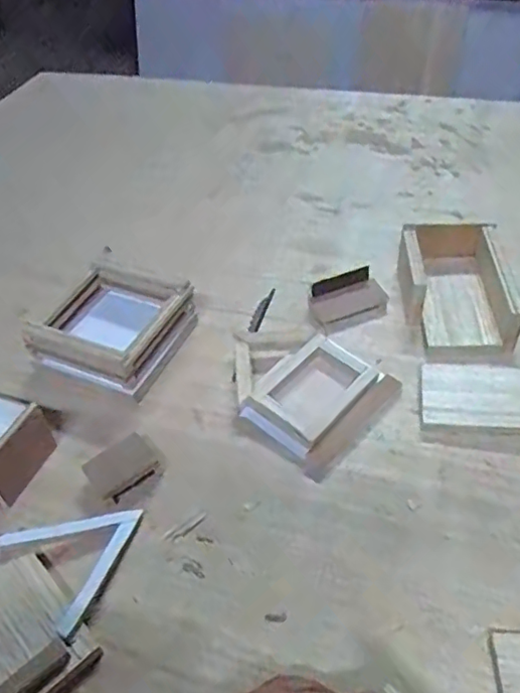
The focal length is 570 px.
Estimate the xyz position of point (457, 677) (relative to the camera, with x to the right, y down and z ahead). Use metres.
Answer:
(0.146, 0.244, 0.419)

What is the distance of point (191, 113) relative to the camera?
1.01 m

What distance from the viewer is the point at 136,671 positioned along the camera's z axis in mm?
435

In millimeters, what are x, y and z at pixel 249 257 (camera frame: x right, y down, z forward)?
(-13, -117, 757)

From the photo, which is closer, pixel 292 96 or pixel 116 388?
pixel 116 388

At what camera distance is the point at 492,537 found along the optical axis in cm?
49.0

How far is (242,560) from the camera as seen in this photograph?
492mm

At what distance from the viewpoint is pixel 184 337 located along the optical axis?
664 millimetres

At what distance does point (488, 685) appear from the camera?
41.2cm

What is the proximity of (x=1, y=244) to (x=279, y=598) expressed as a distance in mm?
741

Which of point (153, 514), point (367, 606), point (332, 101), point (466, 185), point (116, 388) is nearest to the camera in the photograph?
point (367, 606)

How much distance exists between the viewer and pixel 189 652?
0.44 m

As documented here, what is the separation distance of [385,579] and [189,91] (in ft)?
2.87

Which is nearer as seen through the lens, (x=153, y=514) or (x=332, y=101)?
(x=153, y=514)

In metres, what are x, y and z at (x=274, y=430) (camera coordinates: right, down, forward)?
(0.014, 0.083, 0.566)

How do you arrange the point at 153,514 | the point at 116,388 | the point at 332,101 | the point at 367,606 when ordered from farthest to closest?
the point at 332,101 > the point at 116,388 > the point at 153,514 > the point at 367,606

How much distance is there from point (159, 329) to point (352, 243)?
1.040 feet

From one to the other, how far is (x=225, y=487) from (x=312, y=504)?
0.08 metres

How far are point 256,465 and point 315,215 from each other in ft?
1.44

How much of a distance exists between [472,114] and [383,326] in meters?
0.58

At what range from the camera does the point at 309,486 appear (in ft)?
1.76

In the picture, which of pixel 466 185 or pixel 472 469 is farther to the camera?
pixel 466 185

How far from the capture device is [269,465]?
0.55 metres
